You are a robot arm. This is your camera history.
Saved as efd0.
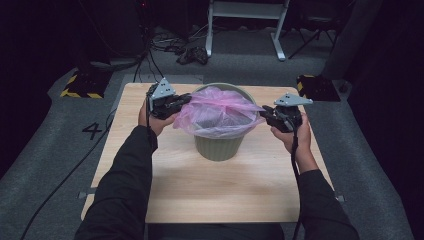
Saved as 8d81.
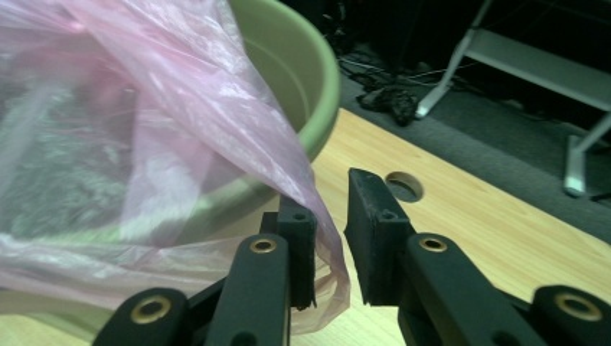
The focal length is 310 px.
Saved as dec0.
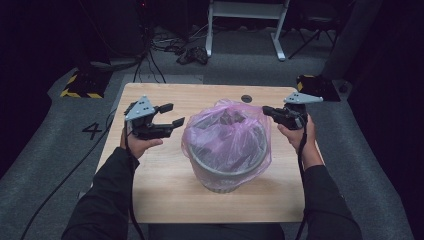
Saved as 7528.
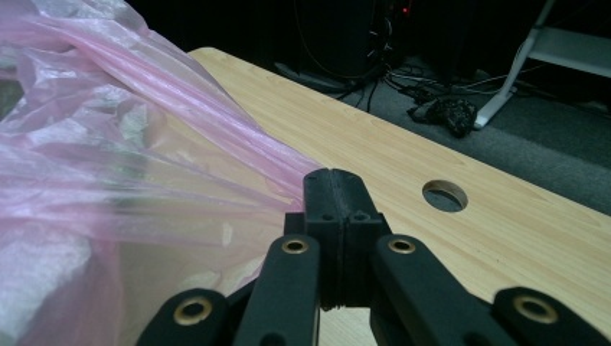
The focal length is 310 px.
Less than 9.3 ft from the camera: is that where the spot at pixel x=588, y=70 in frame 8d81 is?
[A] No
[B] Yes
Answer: B
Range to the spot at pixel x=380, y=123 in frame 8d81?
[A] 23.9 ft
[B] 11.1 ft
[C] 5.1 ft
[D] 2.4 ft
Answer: C
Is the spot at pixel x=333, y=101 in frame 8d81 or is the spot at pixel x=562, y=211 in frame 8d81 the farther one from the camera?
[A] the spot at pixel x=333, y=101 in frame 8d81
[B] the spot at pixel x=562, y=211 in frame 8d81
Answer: B
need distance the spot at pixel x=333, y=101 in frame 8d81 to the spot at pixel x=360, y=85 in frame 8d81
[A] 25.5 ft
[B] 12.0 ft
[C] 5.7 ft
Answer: C
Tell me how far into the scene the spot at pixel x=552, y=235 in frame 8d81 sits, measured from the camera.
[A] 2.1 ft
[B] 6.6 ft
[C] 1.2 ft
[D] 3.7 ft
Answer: C
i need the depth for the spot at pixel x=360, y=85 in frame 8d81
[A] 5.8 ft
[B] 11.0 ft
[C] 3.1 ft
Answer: A
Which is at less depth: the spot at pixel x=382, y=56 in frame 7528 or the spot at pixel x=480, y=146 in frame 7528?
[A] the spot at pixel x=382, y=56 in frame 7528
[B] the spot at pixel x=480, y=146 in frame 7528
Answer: B
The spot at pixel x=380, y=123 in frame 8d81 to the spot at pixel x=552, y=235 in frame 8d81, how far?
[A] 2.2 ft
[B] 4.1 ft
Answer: B
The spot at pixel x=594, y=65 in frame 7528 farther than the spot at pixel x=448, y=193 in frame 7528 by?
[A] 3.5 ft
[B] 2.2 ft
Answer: A
